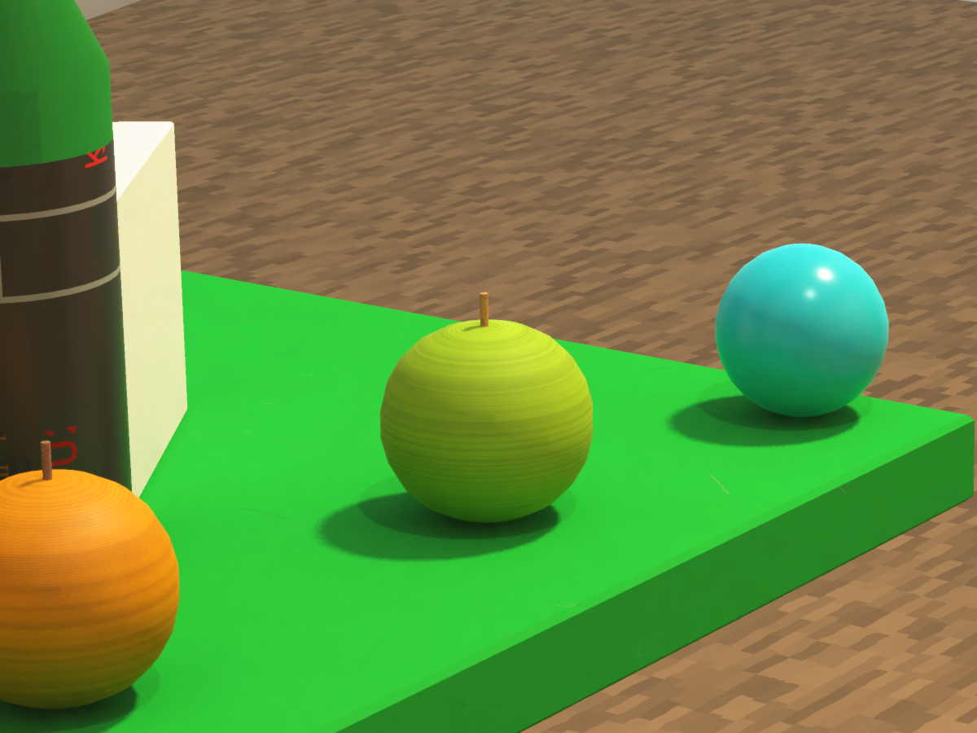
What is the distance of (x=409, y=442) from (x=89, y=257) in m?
0.12

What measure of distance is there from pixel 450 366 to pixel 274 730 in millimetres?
169

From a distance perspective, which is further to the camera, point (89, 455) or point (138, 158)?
point (138, 158)

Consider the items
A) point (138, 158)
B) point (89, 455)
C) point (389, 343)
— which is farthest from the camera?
point (389, 343)

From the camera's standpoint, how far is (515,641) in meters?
1.04

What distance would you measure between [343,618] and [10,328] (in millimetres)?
125

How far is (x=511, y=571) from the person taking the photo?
3.572ft

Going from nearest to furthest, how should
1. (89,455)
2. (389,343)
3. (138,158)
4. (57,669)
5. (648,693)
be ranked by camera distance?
(57,669)
(89,455)
(138,158)
(389,343)
(648,693)

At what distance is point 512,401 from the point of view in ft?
3.61

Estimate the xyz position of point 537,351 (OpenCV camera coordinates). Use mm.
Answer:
(15, -4, 1113)

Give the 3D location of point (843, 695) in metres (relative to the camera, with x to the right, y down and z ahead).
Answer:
(0.294, 0.273, 3.087)

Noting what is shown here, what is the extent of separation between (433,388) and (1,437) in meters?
0.13

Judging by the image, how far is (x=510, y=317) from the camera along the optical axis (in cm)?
423.1

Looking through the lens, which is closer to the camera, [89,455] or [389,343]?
[89,455]

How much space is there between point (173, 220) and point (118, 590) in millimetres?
279

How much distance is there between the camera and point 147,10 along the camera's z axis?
6.06m

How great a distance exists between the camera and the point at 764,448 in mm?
1197

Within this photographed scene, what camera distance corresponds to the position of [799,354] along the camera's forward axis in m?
1.20

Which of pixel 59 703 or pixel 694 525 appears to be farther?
pixel 694 525

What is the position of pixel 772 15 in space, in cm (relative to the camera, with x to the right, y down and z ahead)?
(44.9, -55.6, 590.7)

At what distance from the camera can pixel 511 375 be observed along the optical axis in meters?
1.10

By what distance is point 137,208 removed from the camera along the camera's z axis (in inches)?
45.52

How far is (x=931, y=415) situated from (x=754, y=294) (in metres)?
0.07
